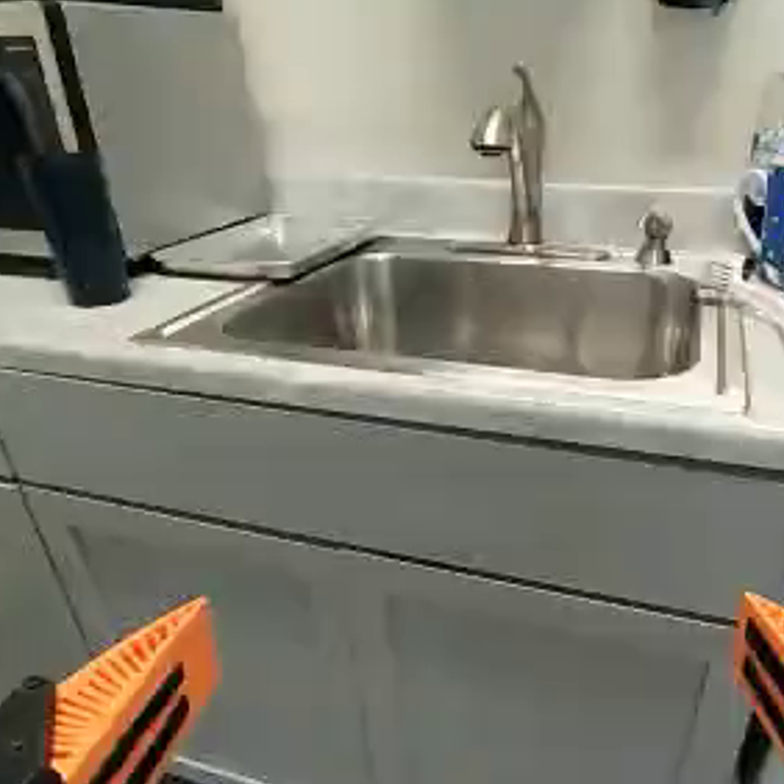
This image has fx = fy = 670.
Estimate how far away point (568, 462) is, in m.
0.582
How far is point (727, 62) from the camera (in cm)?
89.4
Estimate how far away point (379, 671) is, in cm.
80.0
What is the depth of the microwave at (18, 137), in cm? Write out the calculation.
True size ≈ 30.9 cm
Endpoints: (18, 4), (18, 259)
Size in pixels = 259 - 4 = 255 px
Depth = focal length × true size / size in pixels = 670 × 30.9 / 255 = 81.2 cm
